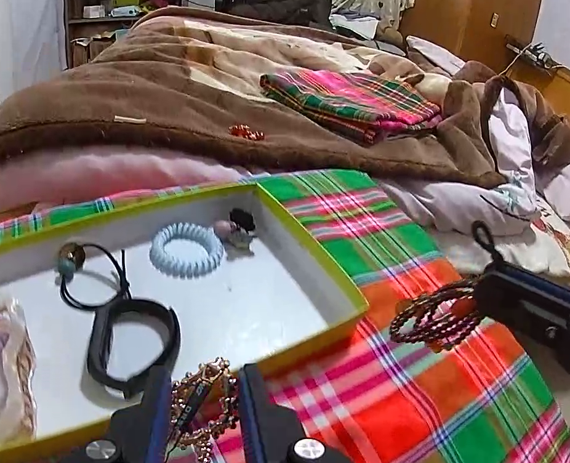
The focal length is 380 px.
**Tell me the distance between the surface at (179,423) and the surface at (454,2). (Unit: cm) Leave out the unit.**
241.8

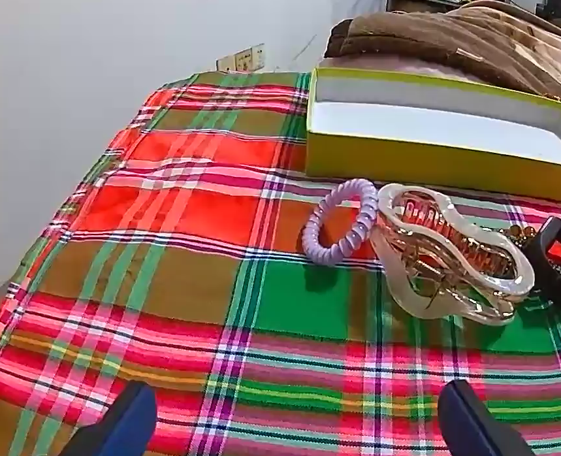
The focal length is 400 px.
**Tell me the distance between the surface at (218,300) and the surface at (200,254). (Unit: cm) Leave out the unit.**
3.3

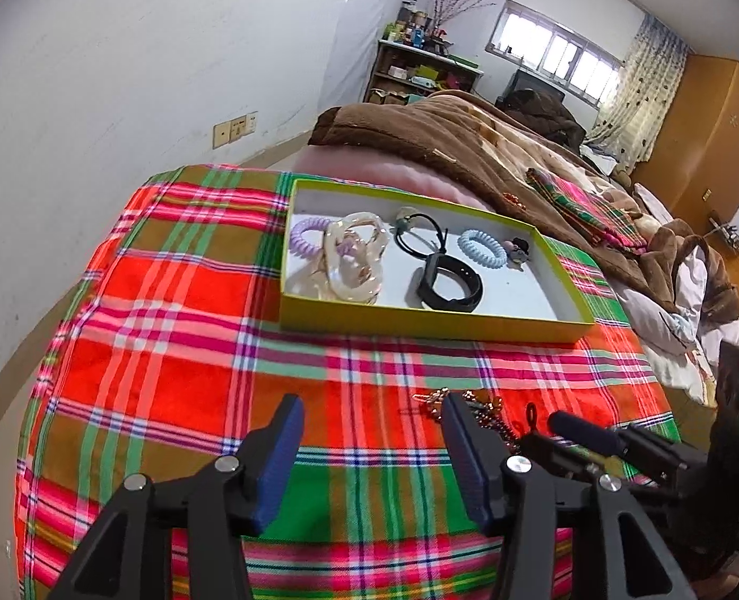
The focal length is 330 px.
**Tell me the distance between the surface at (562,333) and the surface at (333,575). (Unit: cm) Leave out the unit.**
25.7

